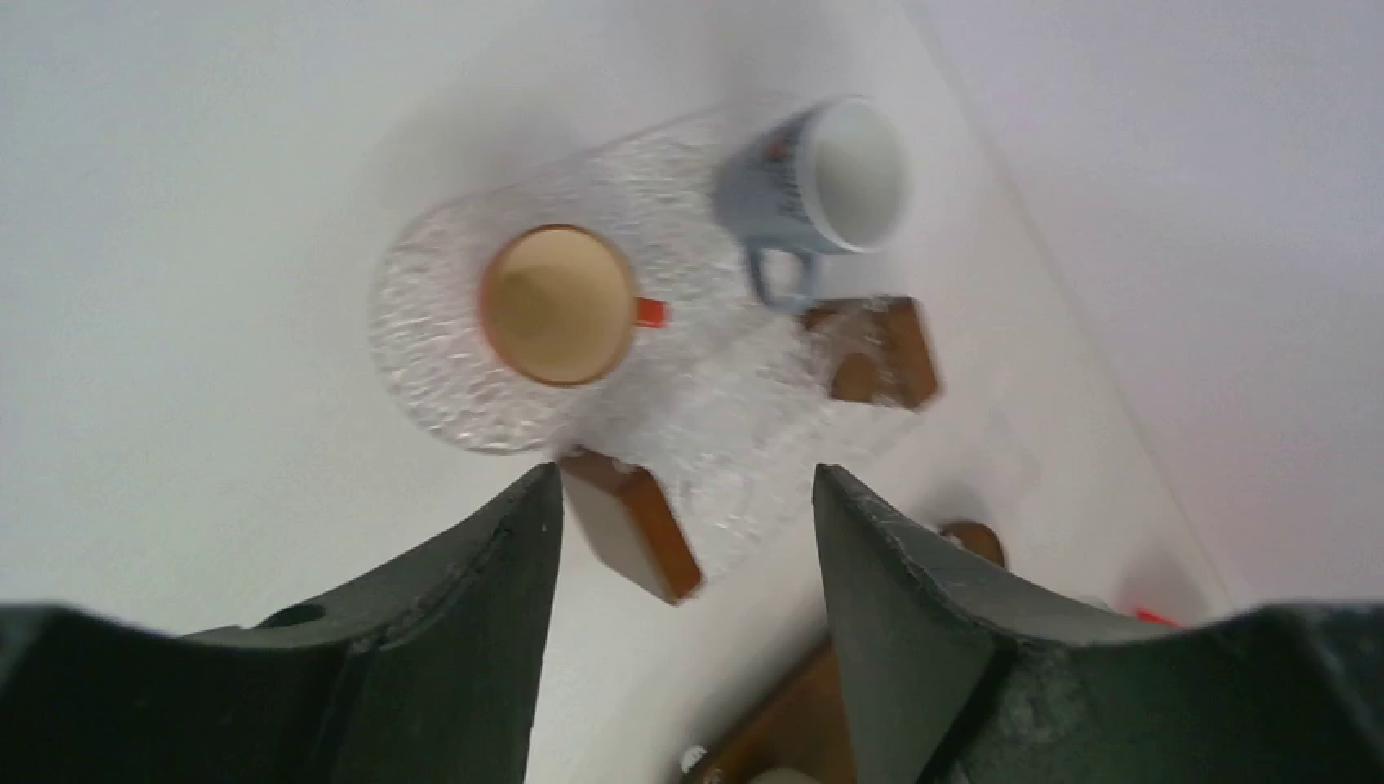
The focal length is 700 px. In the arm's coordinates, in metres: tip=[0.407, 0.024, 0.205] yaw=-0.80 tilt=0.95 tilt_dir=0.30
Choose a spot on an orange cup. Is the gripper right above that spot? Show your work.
Orange cup: pixel (563, 309)
Spot straight below the gripper: (462, 409)
Offset right in the image ≈ 0.028 m
Offset up in the image ≈ 0.043 m
Image right, in the arm's axes = (cos(yaw), sin(yaw)) = (cos(-0.80), sin(-0.80)) = (0.697, -0.717)
Image up, in the arm's axes = (-sin(yaw), cos(yaw)) = (0.717, 0.697)
Move = offset right × image right + offset up × image up = 0.028 × (0.697, -0.717) + 0.043 × (0.717, 0.697) = (0.050, 0.010) m
Goal = tip + move = (0.407, 0.024) + (0.050, 0.010) = (0.457, 0.034) m
Length of the move = √(0.050² + 0.010²) = 0.051 m
Lined up (within 0.02 m)? 0.051 ≥ 0.02, so no
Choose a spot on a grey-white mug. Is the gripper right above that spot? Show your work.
Grey-white mug: pixel (810, 196)
Spot straight below the gripper: (462, 409)
Offset right in the image ≈ 0.128 m
Offset up in the image ≈ 0.092 m
Image right, in the arm's axes = (cos(yaw), sin(yaw)) = (cos(-0.80), sin(-0.80)) = (0.697, -0.717)
Image up, in the arm's axes = (-sin(yaw), cos(yaw)) = (0.717, 0.697)
Move = offset right × image right + offset up × image up = 0.128 × (0.697, -0.717) + 0.092 × (0.717, 0.697) = (0.155, -0.028) m
Goal = tip + move = (0.407, 0.024) + (0.155, -0.028) = (0.562, -0.004) m
Length of the move = √(0.155² + (-0.028)²) = 0.158 m
Lined up (within 0.02 m)? 0.158 ≥ 0.02, so no
